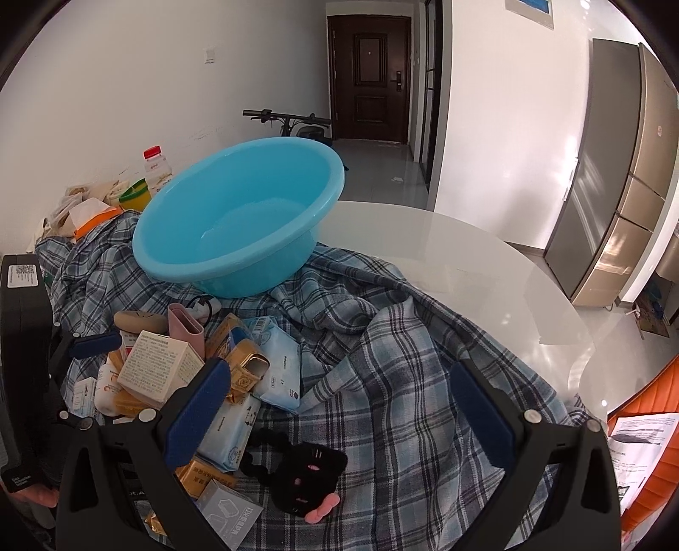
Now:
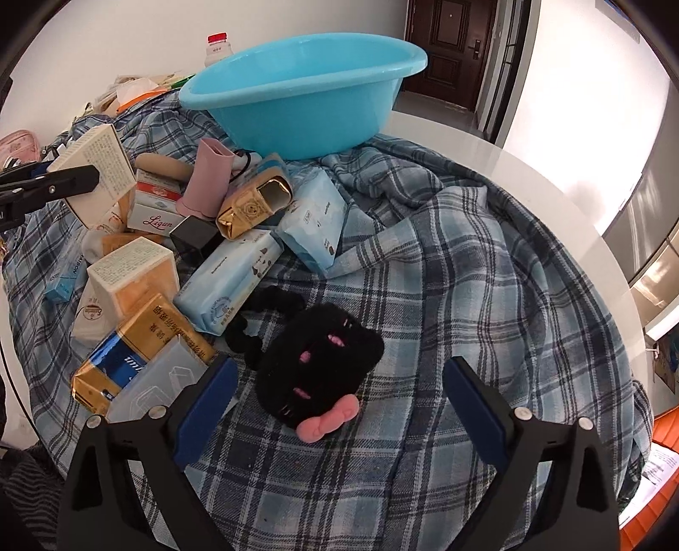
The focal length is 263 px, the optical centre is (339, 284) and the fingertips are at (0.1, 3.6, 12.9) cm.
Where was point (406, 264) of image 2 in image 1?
[352, 391]
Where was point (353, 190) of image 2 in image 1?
[302, 326]
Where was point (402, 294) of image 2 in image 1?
[355, 411]
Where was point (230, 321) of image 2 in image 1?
[241, 459]
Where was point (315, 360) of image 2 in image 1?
[304, 482]
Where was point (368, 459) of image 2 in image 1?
[354, 524]
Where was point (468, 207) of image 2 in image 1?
[396, 327]
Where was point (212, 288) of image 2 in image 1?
[224, 443]
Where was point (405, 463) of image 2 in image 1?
[380, 522]
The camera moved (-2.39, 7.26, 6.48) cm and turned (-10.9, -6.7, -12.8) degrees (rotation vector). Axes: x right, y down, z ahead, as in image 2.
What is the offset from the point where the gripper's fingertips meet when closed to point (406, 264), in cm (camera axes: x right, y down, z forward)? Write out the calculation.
In image 1: (352, 391)
Lens distortion: too large to triangulate
Depth by eye ≈ 17.7 cm
Right of the camera ≈ 4.7 cm
Down from the camera ≈ -1.4 cm
From the fingertips = (right, down, depth) - fingertips = (4.7, -1.4, 17.7) - (0.1, 3.6, 12.9) = (4.6, -5.0, 4.8) cm
Between the fingers? no
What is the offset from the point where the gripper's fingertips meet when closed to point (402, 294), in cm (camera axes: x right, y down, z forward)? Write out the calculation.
In image 1: (355, 411)
Lens distortion: too large to triangulate
Depth by eye ≈ 18.1 cm
Right of the camera ≈ 4.5 cm
Down from the camera ≈ 0.7 cm
From the fingertips = (right, down, depth) - fingertips = (4.5, 0.7, 18.1) - (0.1, 3.6, 12.9) = (4.4, -2.9, 5.2) cm
Between the fingers? no
